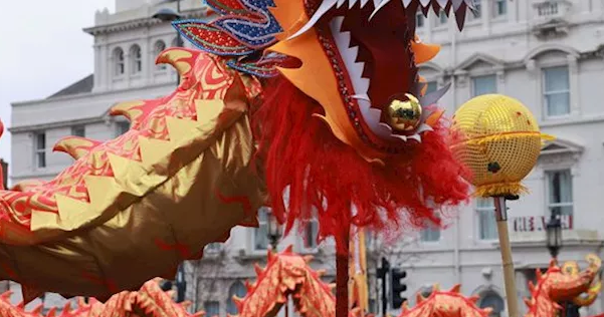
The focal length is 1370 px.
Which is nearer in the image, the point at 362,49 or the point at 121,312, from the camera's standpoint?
the point at 362,49

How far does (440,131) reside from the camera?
5899 millimetres

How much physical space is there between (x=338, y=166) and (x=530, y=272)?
109 ft

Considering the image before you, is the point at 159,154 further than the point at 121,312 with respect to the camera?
No

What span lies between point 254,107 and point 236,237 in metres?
37.9

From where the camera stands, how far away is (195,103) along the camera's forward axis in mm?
5759

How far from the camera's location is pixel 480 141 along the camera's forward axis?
7.26m

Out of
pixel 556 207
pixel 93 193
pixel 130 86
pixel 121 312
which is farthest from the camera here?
pixel 130 86

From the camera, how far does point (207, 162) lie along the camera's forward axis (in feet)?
18.5

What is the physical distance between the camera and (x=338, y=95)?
5.53 metres

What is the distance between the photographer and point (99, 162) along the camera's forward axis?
5695mm

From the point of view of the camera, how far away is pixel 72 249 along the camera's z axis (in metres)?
5.48

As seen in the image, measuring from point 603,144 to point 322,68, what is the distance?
32132 mm

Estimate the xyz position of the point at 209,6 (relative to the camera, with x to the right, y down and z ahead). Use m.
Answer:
(-0.40, -0.66, 5.97)

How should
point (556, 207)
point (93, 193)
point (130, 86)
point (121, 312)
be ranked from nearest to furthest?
point (93, 193) < point (121, 312) < point (556, 207) < point (130, 86)

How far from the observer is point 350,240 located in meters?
6.09

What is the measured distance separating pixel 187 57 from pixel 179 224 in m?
0.87

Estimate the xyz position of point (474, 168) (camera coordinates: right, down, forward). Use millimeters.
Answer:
(929, 51, 7310)

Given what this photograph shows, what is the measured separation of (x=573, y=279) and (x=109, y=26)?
1353 inches

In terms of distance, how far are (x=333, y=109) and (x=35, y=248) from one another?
4.24ft

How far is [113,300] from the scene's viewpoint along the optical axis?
11.2 metres

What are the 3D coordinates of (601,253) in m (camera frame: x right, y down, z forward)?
(8.10, 2.57, 36.50)
